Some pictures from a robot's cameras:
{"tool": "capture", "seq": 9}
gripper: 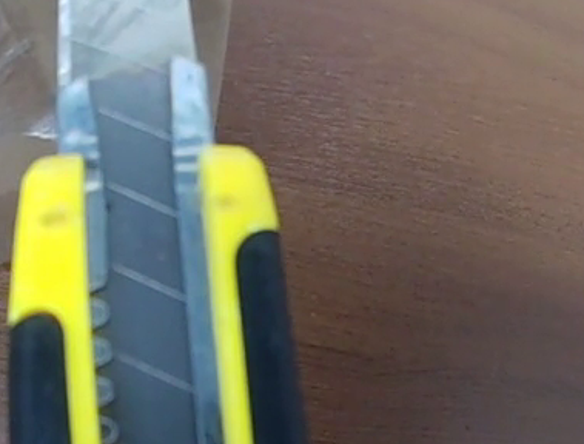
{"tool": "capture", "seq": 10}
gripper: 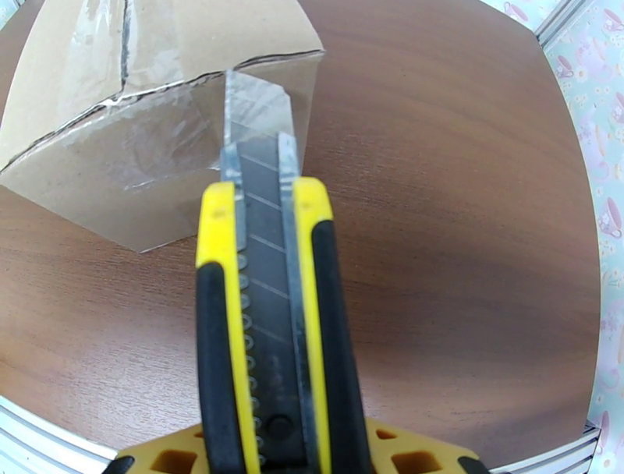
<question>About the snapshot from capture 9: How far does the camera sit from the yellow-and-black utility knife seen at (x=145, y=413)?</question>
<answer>Approximately 6.7 centimetres.</answer>
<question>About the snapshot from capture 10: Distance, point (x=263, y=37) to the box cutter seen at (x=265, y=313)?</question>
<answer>Approximately 8.9 centimetres.</answer>
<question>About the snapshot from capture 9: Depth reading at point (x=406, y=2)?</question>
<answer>Approximately 30.6 centimetres.</answer>
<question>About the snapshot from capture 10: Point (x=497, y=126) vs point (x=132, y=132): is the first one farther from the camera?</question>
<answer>Yep.</answer>
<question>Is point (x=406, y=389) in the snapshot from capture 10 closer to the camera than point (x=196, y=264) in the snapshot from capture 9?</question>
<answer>Nope.</answer>
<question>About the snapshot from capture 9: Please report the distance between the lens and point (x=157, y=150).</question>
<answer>Approximately 8.0 centimetres.</answer>
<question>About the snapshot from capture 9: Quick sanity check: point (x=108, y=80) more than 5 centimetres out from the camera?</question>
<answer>Yep.</answer>
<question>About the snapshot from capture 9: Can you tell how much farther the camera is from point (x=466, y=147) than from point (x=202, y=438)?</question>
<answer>Approximately 22.0 centimetres.</answer>
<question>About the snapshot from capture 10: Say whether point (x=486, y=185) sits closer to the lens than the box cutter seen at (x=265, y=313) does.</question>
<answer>Nope.</answer>
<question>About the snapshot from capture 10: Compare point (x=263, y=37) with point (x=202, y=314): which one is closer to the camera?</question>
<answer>Point (x=202, y=314).</answer>
